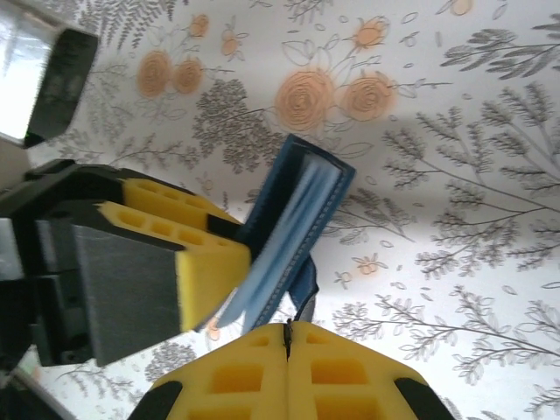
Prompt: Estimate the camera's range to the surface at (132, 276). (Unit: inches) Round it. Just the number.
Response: 5

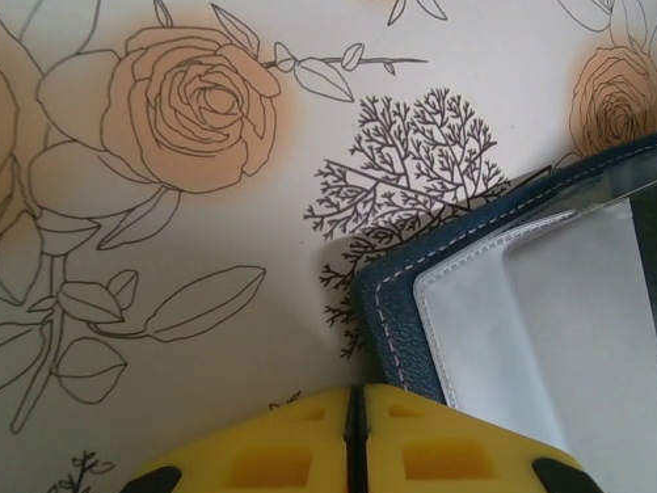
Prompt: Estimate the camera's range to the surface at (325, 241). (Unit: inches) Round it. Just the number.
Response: 4

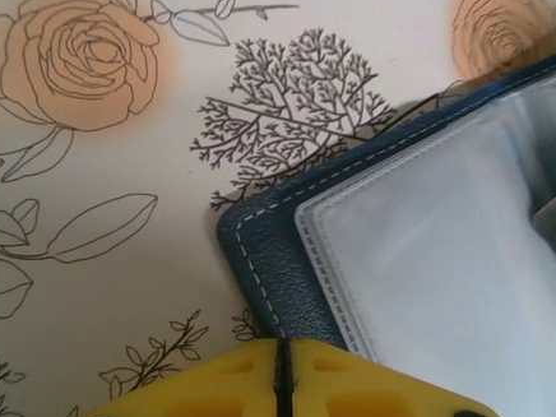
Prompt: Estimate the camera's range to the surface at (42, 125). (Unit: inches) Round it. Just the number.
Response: 3

